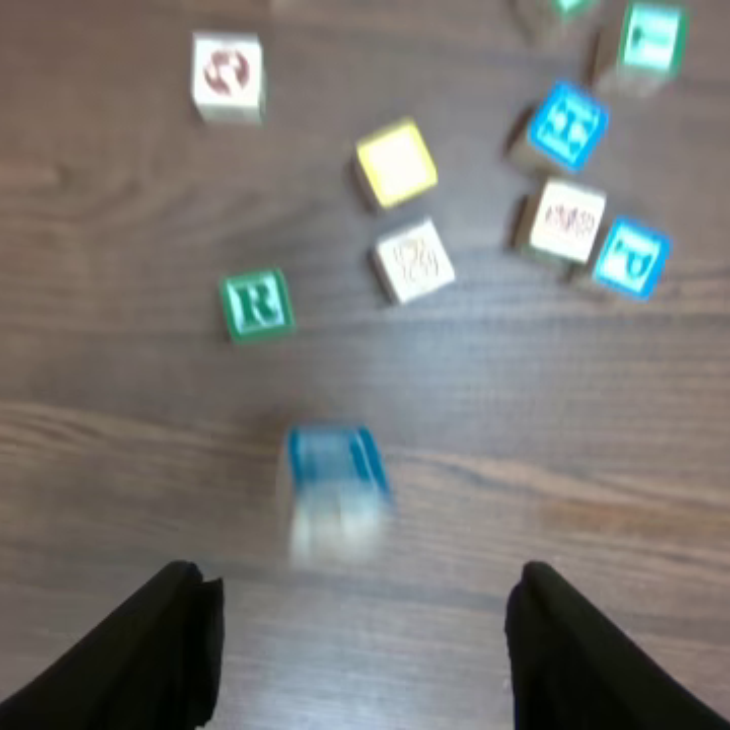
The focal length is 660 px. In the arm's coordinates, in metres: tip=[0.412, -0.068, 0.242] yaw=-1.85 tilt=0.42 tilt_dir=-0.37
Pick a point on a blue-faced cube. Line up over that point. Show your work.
Blue-faced cube: pixel (635, 250)
Where the gripper would land: (321, 414)
Error right in the picture ≈ 0.148 m
Error up in the picture ≈ 0.083 m
Picture right, in the arm's axes = (cos(yaw), sin(yaw)) = (cos(-1.85), sin(-1.85)) = (-0.276, -0.961)
Picture up, in the arm's axes = (-sin(yaw), cos(yaw)) = (0.961, -0.276)
Move = error right × picture right + error up × picture up = 0.148 × (-0.276, -0.961) + 0.083 × (0.961, -0.276) = (0.039, -0.165) m
Goal = tip + move = (0.412, -0.068) + (0.039, -0.165) = (0.451, -0.233) m
Length of the move = √(0.039² + (-0.165)²) = 0.170 m
Lined up before moving (within 0.02 m)? 0.170 ≥ 0.02, so no
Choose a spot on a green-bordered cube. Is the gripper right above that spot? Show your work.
Green-bordered cube: pixel (256, 301)
Where the gripper would land: (321, 414)
Error right in the picture ≈ -0.032 m
Error up in the picture ≈ 0.056 m
Picture right, in the arm's axes = (cos(yaw), sin(yaw)) = (cos(-1.85), sin(-1.85)) = (-0.276, -0.961)
Picture up, in the arm's axes = (-sin(yaw), cos(yaw)) = (0.961, -0.276)
Move = error right × picture right + error up × picture up = -0.032 × (-0.276, -0.961) + 0.056 × (0.961, -0.276) = (0.063, 0.015) m
Goal = tip + move = (0.412, -0.068) + (0.063, 0.015) = (0.475, -0.053) m
Length of the move = √(0.063² + 0.015²) = 0.065 m
Lined up (within 0.02 m)? 0.065 ≥ 0.02, so no
